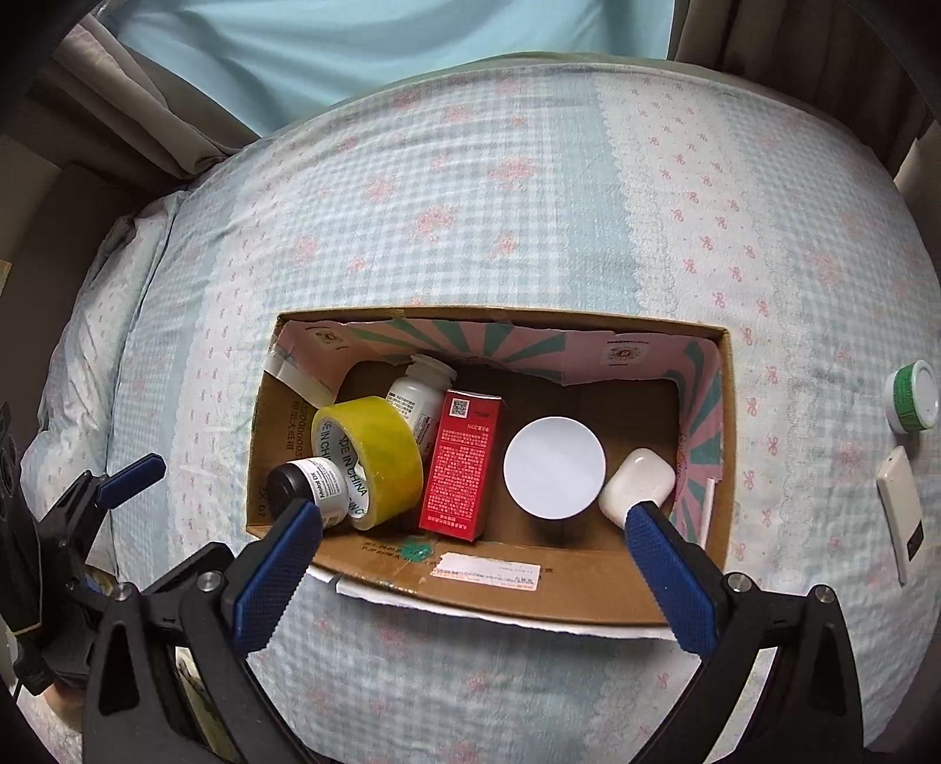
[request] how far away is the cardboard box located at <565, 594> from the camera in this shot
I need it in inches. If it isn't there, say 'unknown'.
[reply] roughly 6.8 inches
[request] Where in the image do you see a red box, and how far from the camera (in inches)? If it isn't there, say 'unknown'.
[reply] <462, 465>, 9.7 inches
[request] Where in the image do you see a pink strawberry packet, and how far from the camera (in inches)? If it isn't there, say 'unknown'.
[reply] unknown
